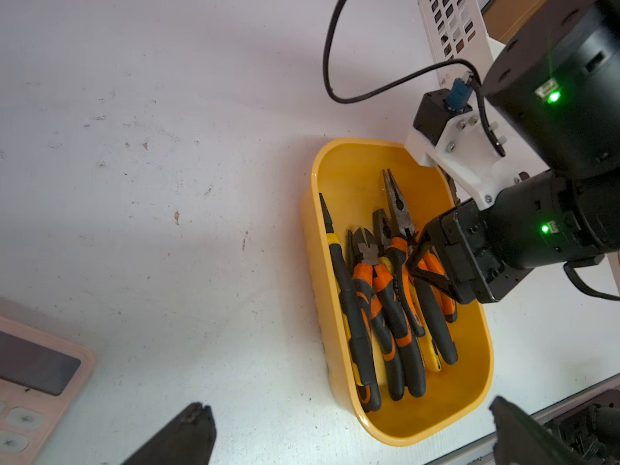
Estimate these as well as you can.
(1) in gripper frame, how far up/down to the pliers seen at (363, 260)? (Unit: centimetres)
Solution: The gripper's vertical error to the pliers seen at (363, 260), expressed in its own frame, is 4.7 centimetres down.
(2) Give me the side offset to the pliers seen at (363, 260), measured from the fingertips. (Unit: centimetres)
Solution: My estimate is 1.5 centimetres to the right.
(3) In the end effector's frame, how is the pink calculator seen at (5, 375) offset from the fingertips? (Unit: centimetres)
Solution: The hand-frame displacement from the fingertips to the pink calculator seen at (5, 375) is 19.5 centimetres to the left, 4.6 centimetres down and 5.8 centimetres forward.
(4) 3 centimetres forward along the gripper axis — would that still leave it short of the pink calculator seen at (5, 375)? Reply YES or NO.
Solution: YES
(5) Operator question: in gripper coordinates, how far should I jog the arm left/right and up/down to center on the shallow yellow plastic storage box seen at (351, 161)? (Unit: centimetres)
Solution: The sideways and vertical offset from the gripper's axis to the shallow yellow plastic storage box seen at (351, 161) is 0.4 centimetres to the right and 3.1 centimetres up.
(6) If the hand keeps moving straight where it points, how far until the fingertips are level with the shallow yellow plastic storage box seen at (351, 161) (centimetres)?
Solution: The shallow yellow plastic storage box seen at (351, 161): 24.0 centimetres.
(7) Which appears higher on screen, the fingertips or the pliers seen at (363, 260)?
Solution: In the picture, the pliers seen at (363, 260) appears higher than the fingertips.
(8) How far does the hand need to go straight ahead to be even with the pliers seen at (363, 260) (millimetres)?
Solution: It's 190 millimetres.
